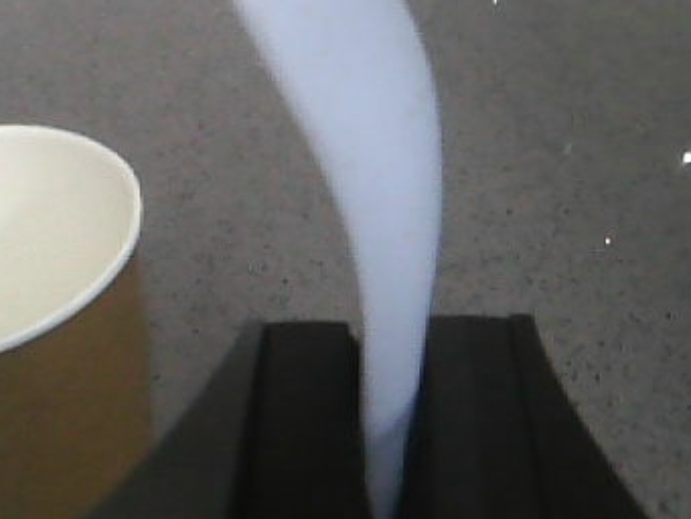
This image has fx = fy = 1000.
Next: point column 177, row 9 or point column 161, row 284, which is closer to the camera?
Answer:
Looks like point column 161, row 284.
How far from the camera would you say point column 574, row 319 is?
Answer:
It's about 0.409 metres away.
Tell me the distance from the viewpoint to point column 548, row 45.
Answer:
About 0.559 metres from the camera.
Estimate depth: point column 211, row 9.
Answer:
Close to 0.593 metres.
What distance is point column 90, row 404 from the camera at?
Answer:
Around 0.268 metres.
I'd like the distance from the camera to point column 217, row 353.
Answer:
Looks like 0.400 metres.
